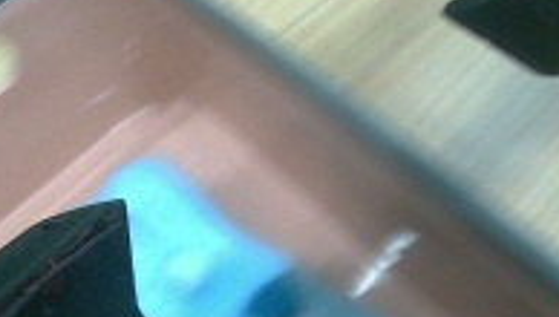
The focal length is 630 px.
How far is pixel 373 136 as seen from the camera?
162mm

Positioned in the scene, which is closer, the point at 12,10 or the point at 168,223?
the point at 168,223

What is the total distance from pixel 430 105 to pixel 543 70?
0.605ft

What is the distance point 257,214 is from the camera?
256mm

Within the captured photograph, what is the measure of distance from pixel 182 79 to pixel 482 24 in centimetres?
21.4

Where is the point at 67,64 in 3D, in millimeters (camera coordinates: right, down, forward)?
(-84, -37, 271)

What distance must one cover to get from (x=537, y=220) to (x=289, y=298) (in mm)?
116

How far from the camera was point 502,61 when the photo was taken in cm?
26.7

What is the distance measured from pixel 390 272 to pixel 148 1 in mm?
135

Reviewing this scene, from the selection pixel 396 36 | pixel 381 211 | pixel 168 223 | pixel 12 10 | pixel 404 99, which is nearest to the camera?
pixel 168 223

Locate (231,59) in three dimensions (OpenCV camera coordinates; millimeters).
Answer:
(-15, -32, 214)

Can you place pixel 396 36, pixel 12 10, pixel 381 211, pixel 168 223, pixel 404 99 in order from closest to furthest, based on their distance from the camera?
1. pixel 168 223
2. pixel 381 211
3. pixel 12 10
4. pixel 404 99
5. pixel 396 36

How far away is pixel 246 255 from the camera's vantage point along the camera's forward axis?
0.168 m

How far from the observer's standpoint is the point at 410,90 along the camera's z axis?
0.893ft

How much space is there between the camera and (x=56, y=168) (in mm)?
293

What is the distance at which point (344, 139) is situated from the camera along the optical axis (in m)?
0.179

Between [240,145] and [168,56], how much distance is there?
4.7 cm

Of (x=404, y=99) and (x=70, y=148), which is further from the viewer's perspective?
(x=70, y=148)

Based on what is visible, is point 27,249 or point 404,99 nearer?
point 27,249

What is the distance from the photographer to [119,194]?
0.184 metres

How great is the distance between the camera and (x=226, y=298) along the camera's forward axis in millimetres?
162

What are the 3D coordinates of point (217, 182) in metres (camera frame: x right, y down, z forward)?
(-0.025, 0.011, 0.270)

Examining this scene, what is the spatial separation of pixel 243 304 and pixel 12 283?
95 millimetres
